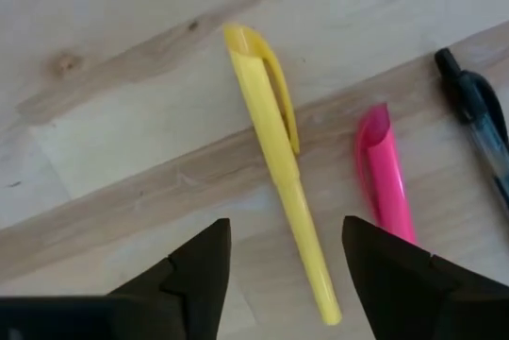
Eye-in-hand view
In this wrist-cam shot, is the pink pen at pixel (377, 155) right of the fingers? Yes.
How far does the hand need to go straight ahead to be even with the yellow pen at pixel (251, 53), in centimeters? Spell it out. Three centimetres.
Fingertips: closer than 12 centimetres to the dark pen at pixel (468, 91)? Yes.
